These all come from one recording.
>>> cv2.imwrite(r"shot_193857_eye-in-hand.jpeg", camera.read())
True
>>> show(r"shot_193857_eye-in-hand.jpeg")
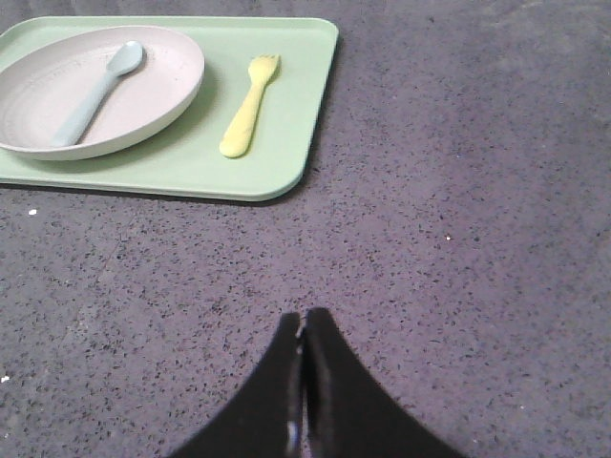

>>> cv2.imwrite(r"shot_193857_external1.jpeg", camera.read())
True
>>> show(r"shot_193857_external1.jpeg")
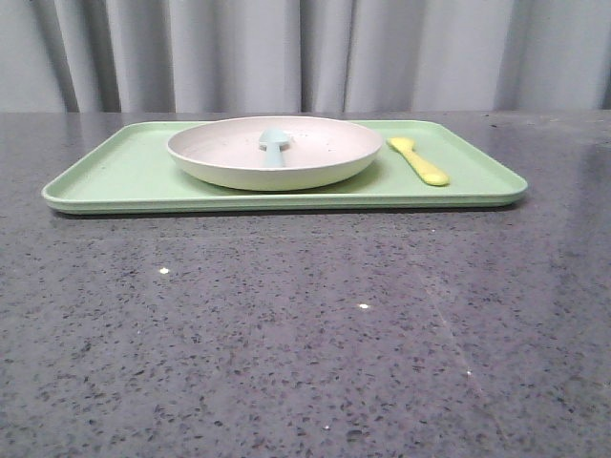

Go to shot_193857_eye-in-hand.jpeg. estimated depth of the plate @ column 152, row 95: 43.2 cm
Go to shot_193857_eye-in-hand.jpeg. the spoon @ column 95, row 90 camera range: 42.7 cm
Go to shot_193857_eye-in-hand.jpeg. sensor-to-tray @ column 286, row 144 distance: 37.3 cm
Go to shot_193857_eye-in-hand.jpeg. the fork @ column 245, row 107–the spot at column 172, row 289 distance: 18.5 cm
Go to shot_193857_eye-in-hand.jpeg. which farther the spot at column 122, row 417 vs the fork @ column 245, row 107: The fork @ column 245, row 107
